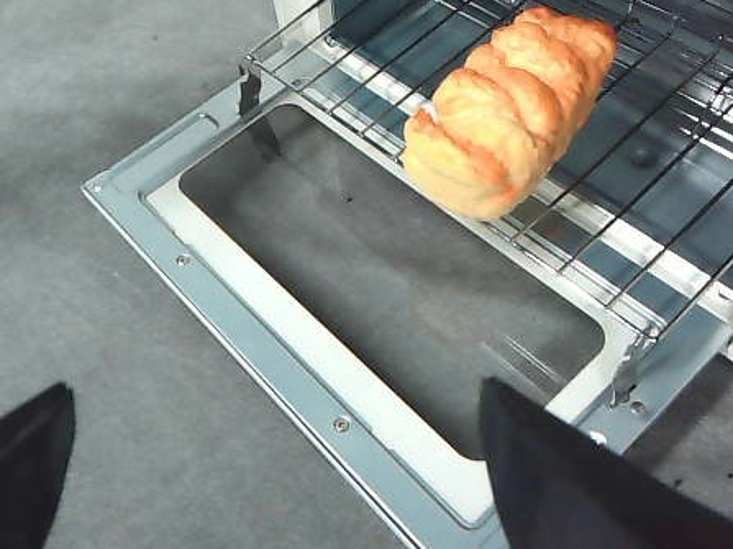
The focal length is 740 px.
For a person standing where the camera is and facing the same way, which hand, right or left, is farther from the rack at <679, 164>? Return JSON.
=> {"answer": "left"}
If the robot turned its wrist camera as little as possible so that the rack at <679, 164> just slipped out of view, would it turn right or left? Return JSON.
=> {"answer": "left"}
